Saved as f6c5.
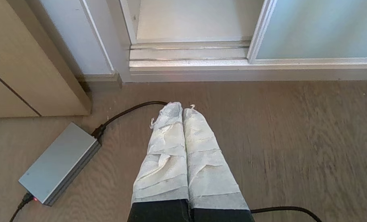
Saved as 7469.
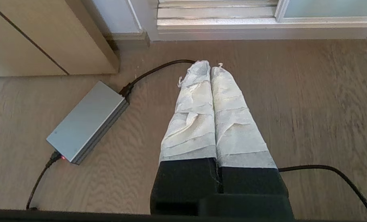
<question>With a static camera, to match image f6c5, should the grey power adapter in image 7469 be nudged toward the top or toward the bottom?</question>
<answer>toward the bottom</answer>
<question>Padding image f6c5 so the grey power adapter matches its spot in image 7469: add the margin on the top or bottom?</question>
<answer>bottom</answer>
